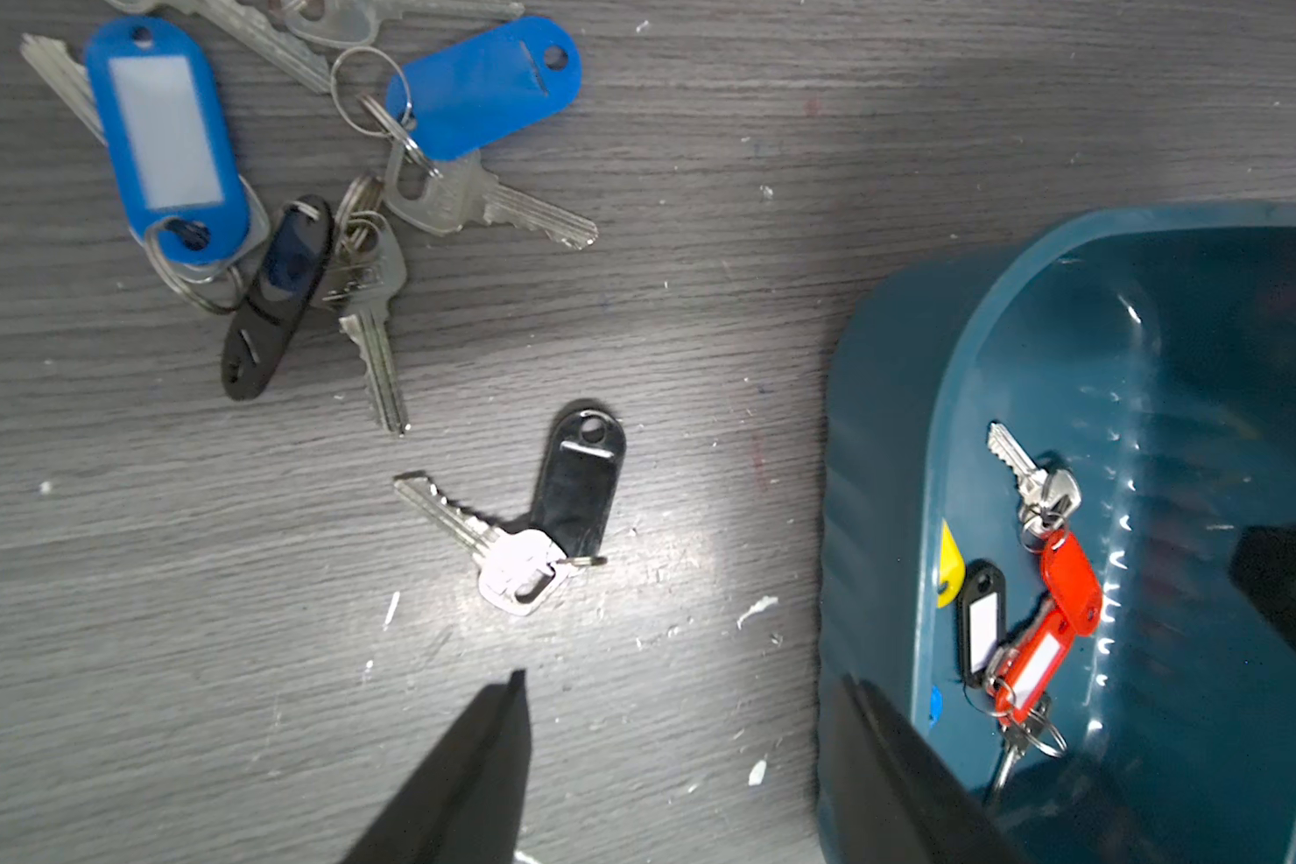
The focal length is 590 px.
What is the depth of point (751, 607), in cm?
19.8
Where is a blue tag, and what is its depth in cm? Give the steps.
Location: (503, 80)
Opposite edges: (414, 118), (577, 52)
Size in the image = √((577 - 414)² + (118 - 52)²) = 176 px
Physical size ≈ 4.3 cm
Distance from the camera = focal length · physical size / size in the image = 590 · 4.3 / 176 = 14.4 cm
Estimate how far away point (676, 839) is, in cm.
20.6
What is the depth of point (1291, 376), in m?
0.184
